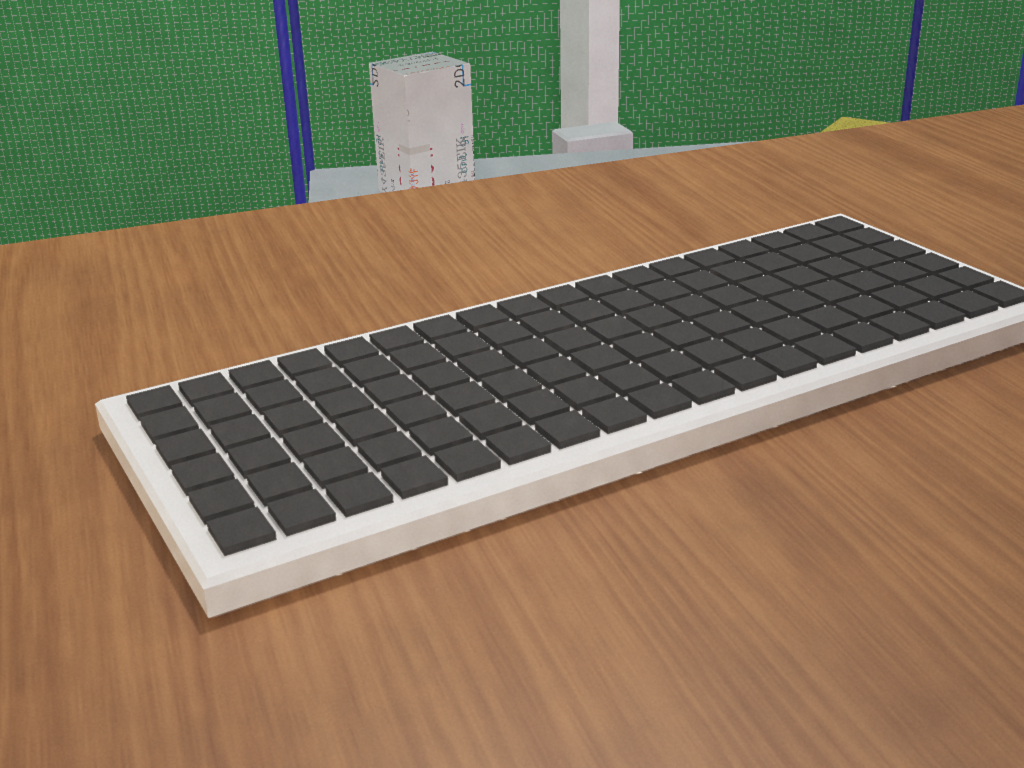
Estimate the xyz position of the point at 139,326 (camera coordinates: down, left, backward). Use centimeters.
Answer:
(-2.5, 16.2, -54.0)

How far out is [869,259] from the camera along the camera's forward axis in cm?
54.1

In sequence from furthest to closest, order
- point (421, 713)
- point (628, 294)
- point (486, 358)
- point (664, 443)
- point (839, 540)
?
point (628, 294), point (486, 358), point (664, 443), point (839, 540), point (421, 713)

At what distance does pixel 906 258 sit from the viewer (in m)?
0.545

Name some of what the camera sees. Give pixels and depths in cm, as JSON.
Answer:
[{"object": "keyboard", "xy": [534, 399], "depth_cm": 43.5}]

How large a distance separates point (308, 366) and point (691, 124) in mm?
2302

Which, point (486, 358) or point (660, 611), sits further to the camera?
point (486, 358)

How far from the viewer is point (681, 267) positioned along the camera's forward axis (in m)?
0.539

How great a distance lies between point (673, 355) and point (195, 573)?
195mm

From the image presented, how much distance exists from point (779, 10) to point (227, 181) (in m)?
1.193

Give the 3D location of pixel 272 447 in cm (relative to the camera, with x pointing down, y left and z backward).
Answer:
(2.1, 7.9, -41.0)

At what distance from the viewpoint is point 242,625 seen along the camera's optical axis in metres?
0.355

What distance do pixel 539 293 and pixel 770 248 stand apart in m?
0.114

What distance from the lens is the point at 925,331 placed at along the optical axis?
0.481 metres

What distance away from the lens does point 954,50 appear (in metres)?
2.652

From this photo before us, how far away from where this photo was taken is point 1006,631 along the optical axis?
0.344 meters

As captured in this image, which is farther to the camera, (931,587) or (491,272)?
(491,272)

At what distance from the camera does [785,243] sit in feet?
1.839
